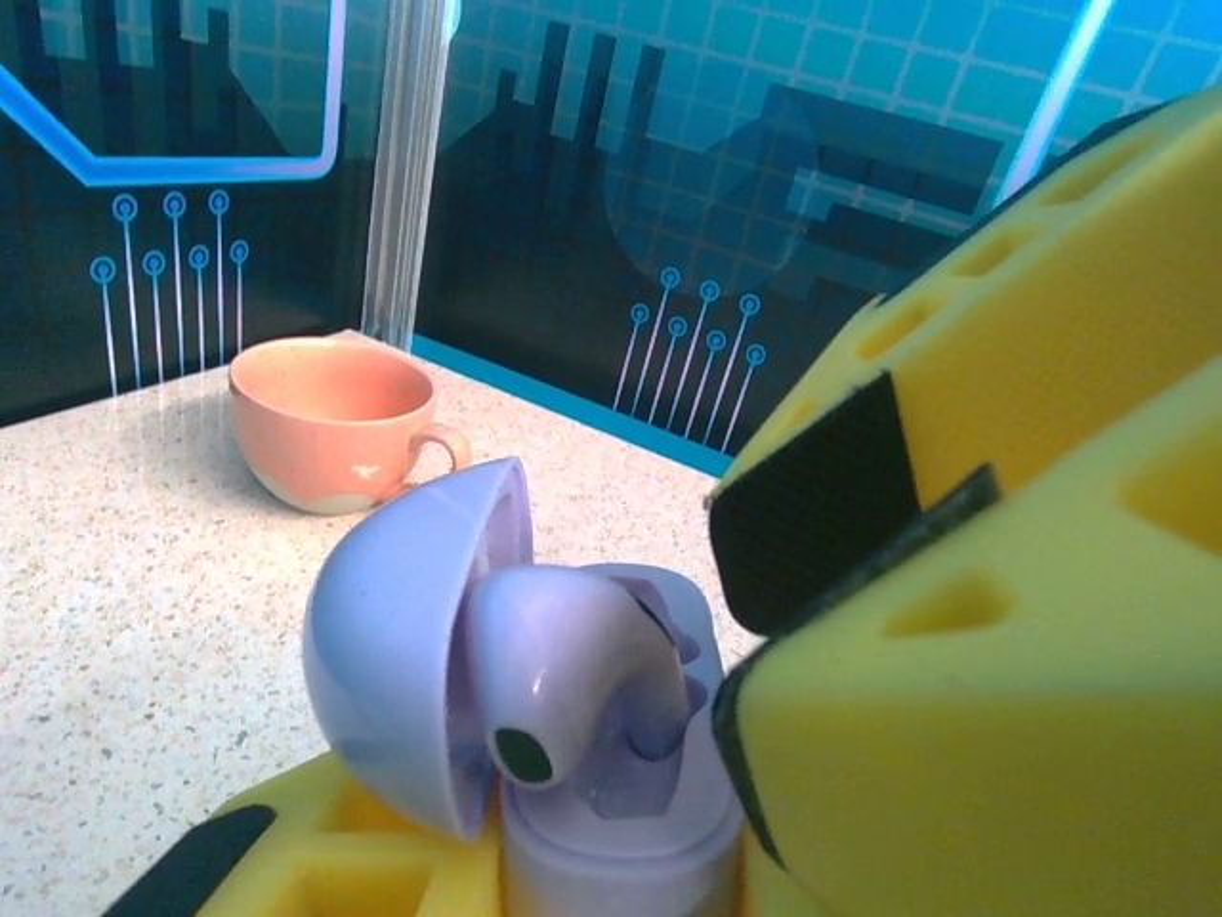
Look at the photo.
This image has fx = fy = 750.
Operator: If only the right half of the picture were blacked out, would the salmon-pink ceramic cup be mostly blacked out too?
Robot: No
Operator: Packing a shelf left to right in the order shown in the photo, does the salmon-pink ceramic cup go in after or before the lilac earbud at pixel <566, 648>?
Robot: Before
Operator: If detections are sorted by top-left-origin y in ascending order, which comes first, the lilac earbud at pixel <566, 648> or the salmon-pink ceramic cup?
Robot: The salmon-pink ceramic cup
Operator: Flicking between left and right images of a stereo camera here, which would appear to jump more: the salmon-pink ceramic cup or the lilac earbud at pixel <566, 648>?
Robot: The lilac earbud
